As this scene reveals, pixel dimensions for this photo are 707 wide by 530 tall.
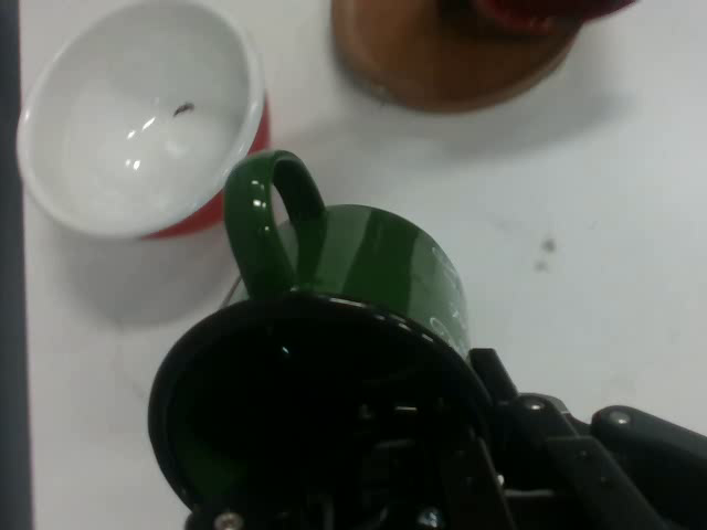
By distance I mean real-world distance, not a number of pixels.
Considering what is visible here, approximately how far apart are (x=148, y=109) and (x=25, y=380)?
0.183m

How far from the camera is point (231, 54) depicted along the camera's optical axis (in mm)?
364

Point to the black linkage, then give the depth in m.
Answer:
(574,454), 0.113 m

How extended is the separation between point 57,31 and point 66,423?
0.914 feet

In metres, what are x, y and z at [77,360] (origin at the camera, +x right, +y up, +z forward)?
(-0.166, -0.058, 0.405)

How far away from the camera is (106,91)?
405mm

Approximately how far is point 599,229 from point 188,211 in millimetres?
206

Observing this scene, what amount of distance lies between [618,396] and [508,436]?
0.203 m

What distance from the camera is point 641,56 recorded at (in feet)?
1.178

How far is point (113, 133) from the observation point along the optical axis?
415 mm

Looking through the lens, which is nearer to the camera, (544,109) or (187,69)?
(544,109)

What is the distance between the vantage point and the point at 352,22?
394 millimetres

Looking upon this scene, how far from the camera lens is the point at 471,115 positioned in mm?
377

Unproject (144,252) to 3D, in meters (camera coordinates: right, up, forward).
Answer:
(-0.129, 0.007, 0.413)

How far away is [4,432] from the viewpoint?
40.5 centimetres

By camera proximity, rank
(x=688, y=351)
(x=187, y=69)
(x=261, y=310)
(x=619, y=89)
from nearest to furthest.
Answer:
(x=261, y=310) < (x=688, y=351) < (x=619, y=89) < (x=187, y=69)

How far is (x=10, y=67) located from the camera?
0.481m

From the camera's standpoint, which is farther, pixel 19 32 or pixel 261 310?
pixel 19 32
